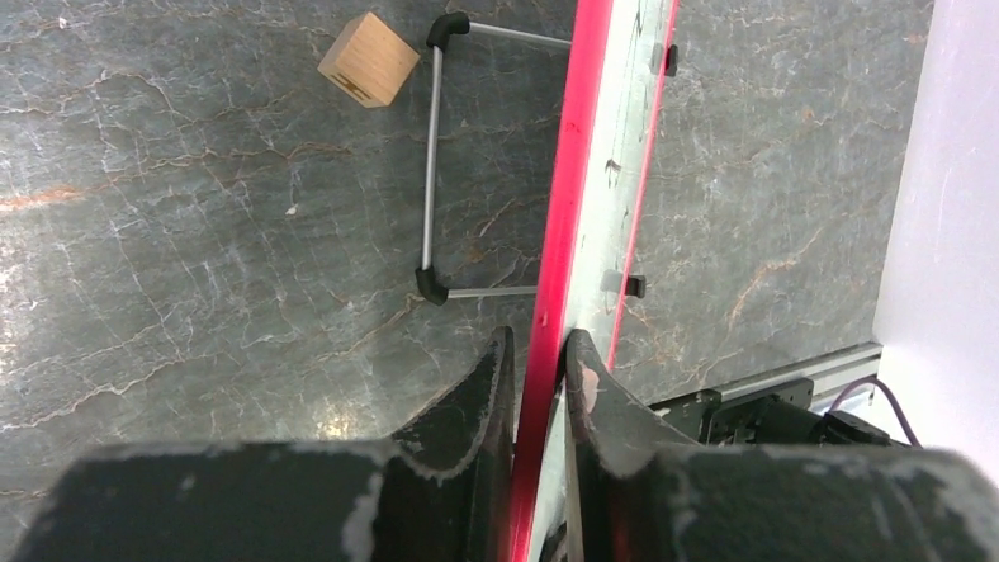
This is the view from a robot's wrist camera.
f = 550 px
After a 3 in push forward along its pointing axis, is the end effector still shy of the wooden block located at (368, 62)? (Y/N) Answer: Y
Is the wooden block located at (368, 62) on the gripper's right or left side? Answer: left
